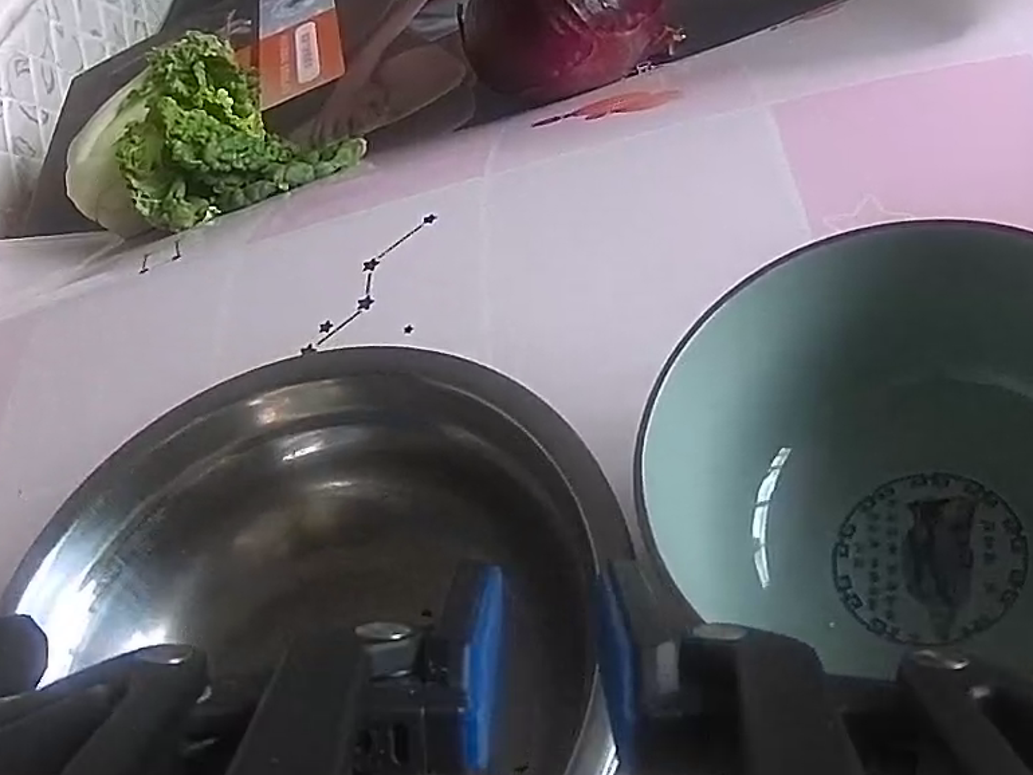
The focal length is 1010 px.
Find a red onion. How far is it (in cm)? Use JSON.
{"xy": [565, 12], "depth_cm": 42.2}
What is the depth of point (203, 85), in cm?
47.4
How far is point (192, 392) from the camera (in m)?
0.338
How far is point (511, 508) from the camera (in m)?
0.219
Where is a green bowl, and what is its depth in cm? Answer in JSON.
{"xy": [915, 436], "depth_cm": 21.6}
